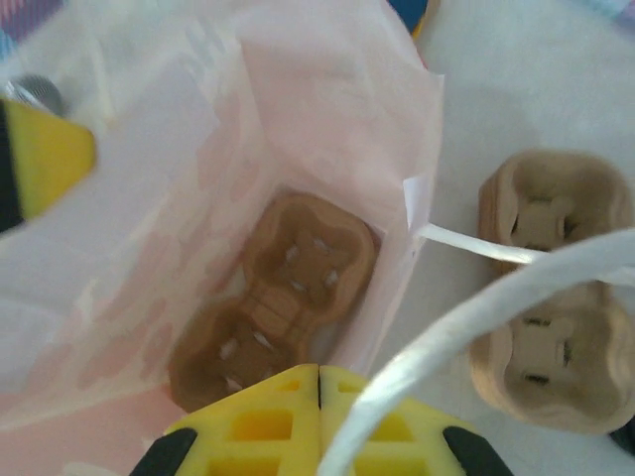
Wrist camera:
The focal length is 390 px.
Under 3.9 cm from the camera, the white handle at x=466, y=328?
Nope
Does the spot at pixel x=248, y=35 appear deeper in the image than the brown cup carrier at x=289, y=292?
Nope
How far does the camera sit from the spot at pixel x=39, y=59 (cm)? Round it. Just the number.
48
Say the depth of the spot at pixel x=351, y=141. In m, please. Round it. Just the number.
0.23
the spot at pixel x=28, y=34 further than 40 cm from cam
Yep
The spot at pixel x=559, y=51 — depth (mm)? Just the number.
441
